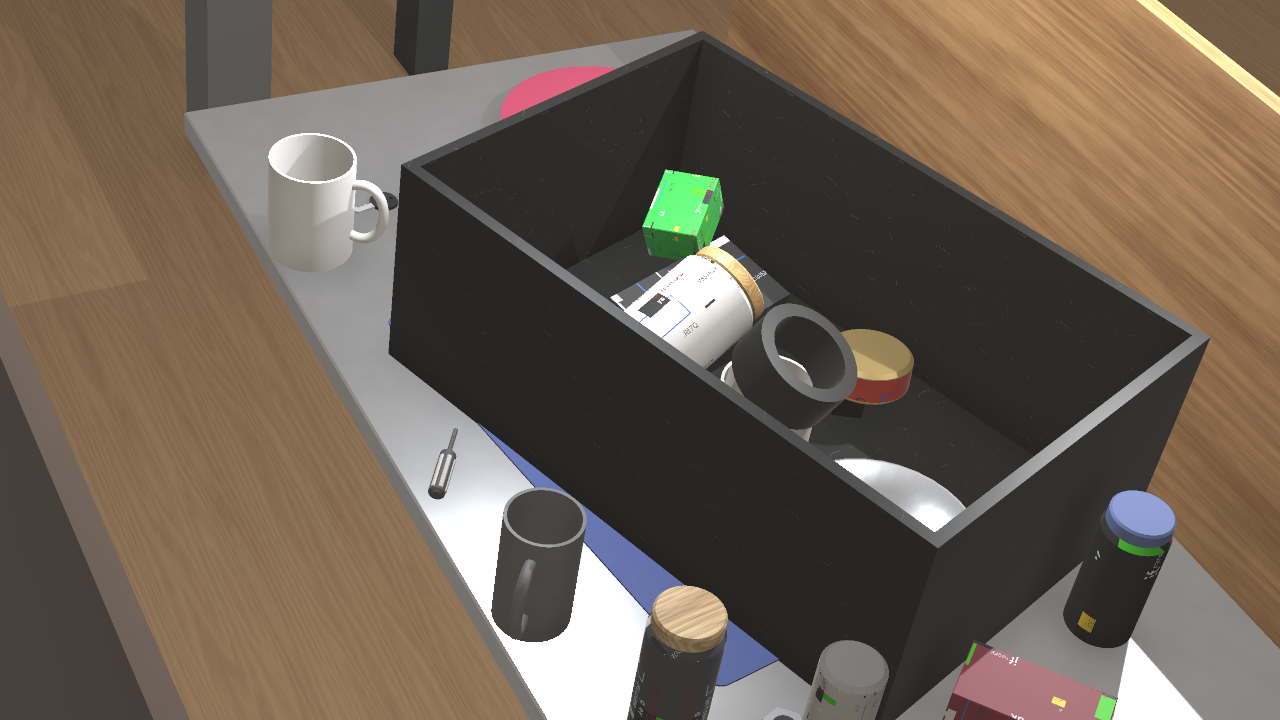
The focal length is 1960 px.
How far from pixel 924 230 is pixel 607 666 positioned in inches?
21.21

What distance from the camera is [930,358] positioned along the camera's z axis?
192.1 centimetres

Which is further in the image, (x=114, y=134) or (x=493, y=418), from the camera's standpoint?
(x=114, y=134)

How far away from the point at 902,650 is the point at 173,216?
2028 millimetres

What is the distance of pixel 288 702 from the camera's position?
2.510 m

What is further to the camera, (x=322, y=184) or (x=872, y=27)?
(x=872, y=27)

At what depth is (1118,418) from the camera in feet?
5.311

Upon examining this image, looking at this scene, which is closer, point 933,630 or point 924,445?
point 933,630

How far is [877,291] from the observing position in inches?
76.14

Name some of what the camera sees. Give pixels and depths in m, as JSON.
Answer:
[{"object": "can", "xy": [879, 366], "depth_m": 1.839}, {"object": "mug", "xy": [535, 568], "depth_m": 1.555}]

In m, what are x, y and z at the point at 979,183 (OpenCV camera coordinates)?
(0.358, -0.186, 2.066)

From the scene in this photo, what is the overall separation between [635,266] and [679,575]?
0.437 metres

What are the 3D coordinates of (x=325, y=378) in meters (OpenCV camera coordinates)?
(-0.479, 0.028, 2.989)

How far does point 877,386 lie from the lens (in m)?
1.831

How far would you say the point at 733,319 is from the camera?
1.720 metres

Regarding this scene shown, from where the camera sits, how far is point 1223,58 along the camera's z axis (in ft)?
5.698

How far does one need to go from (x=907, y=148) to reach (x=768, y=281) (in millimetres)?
335

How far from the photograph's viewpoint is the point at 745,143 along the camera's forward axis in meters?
1.978
